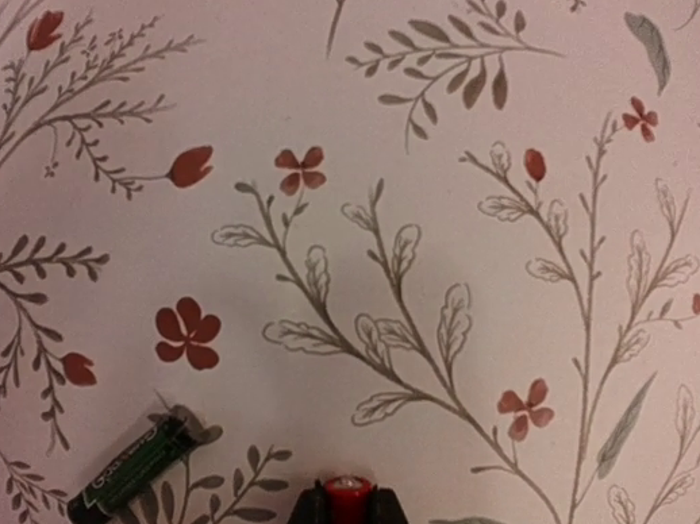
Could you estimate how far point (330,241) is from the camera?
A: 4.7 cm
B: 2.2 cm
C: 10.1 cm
C
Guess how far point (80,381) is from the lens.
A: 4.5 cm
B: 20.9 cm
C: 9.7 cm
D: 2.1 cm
C
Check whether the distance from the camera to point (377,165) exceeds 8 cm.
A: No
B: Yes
B
